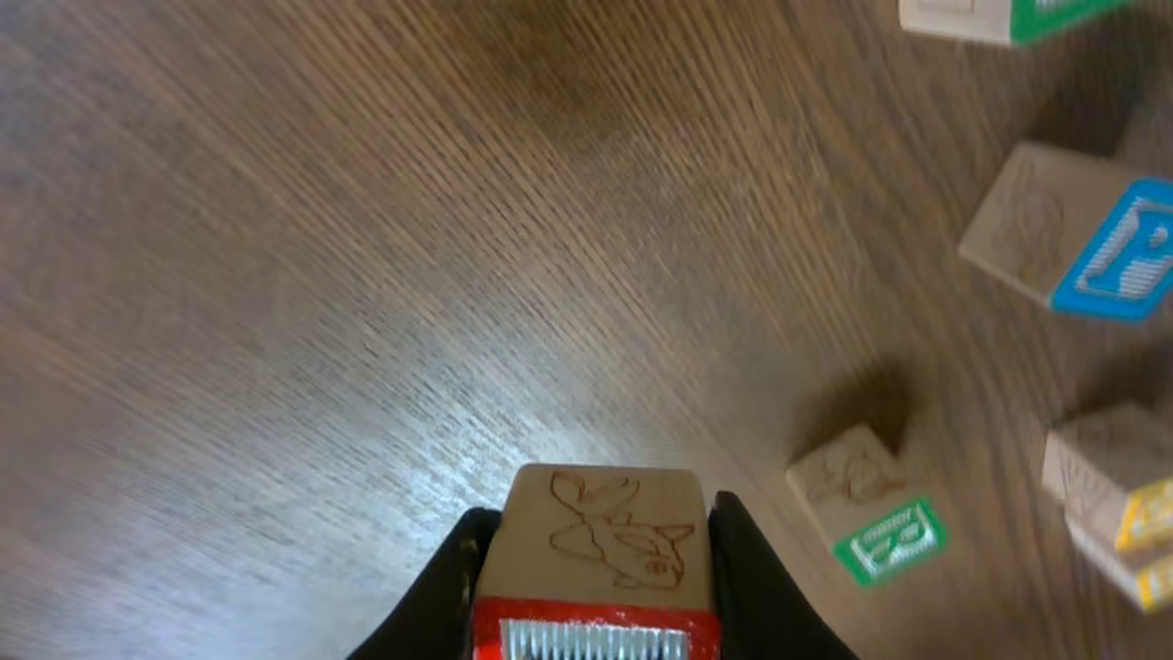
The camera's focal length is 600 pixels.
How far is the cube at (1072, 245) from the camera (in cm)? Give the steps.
Real span ≈ 3.3 cm
Edge pixels: (1052, 307), (1101, 159)
Apparent span = √((1101 - 1052)² + (307 - 159)²) = 156 px
Distance = focal length × real span / apparent span = 600 × 3.3 / 156 = 12.7 cm
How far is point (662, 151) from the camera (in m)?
0.13
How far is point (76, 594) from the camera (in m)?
0.17
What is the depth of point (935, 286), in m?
0.16
